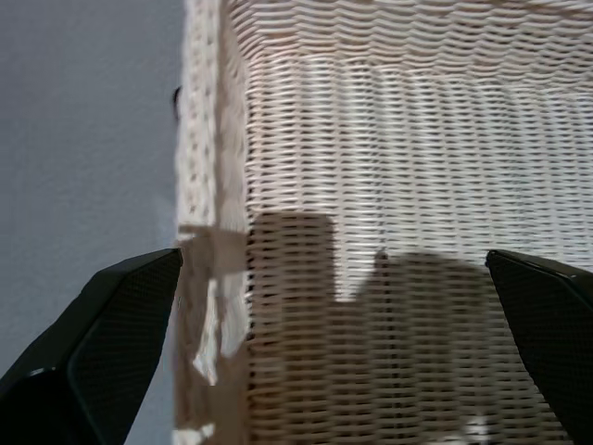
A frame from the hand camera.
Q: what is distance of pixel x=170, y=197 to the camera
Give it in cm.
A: 54.6 centimeters
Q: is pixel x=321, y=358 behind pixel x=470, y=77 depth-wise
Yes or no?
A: No
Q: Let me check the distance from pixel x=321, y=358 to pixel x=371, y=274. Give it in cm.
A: 5.4 centimeters
